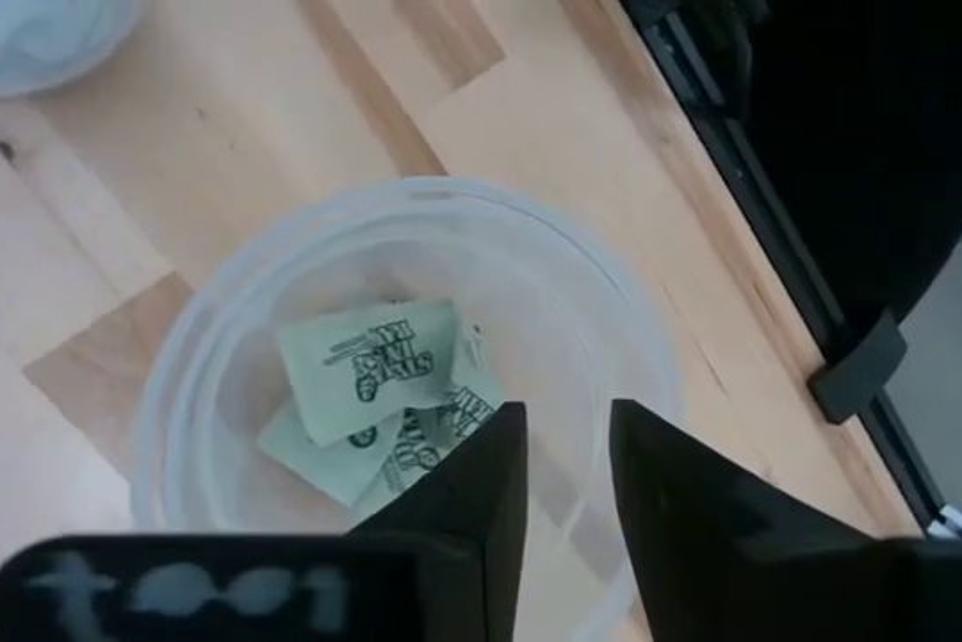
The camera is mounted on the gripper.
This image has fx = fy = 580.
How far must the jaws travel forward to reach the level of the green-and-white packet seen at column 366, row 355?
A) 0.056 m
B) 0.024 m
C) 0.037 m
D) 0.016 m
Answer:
A
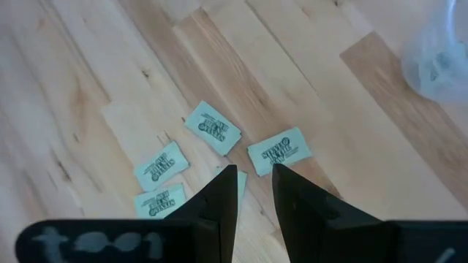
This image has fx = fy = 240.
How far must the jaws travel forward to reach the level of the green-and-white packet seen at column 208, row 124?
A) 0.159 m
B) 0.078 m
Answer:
A
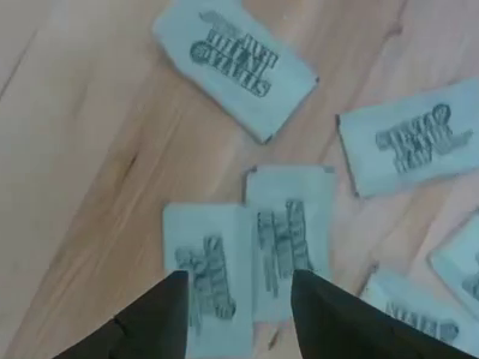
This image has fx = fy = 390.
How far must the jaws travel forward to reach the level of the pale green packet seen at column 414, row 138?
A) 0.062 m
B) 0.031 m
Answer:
A
